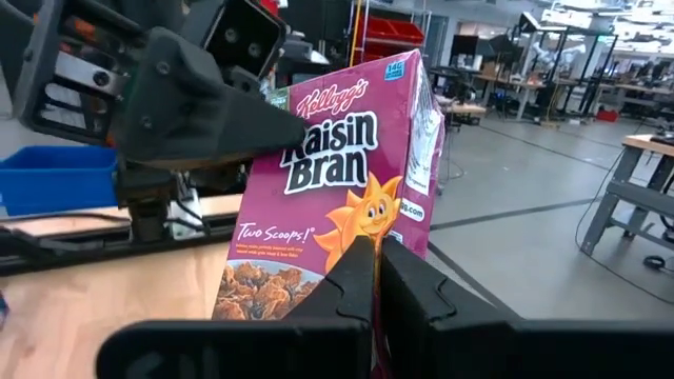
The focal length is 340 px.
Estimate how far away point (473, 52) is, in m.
4.862
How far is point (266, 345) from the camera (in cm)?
3.5
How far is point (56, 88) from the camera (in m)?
0.138
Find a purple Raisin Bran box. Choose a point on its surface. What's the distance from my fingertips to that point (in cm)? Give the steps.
Where the fingertips would meet: at (371, 248), depth ≈ 10.9 cm
Purple Raisin Bran box: at (342, 188), depth ≈ 11.6 cm
Ahead = object depth - fingertip depth = 11.6 - 10.9 = 0.7 cm
Right of the fingertips ≈ -0.9 cm
Down from the fingertips ≈ -1.9 cm
Straight-line distance = √(ahead² + right² + down²) = √(0.7² + (-0.9)² + (-1.9)²) = 2.2 cm
